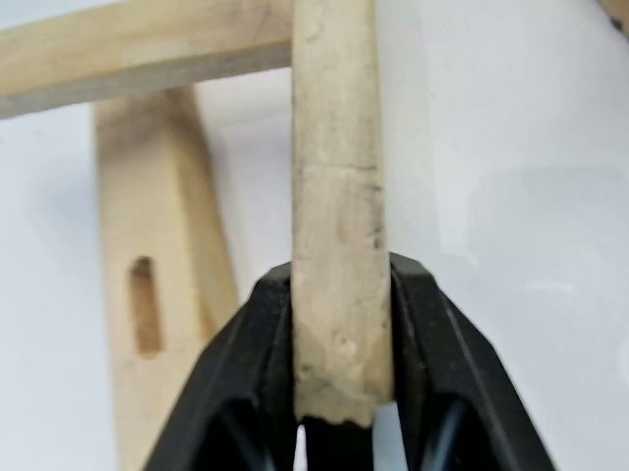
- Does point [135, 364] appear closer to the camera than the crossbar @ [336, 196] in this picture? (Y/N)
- N
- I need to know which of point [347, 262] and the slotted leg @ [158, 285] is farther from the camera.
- My answer is the slotted leg @ [158, 285].
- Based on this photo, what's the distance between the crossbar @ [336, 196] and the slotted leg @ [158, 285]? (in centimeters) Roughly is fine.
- Around 8 cm, point to point.
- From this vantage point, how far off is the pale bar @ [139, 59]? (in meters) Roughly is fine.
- The depth is 0.09 m.
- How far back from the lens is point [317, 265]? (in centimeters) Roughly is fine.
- The camera is 7 cm from point [317, 265].
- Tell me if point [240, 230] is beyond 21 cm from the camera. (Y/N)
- N
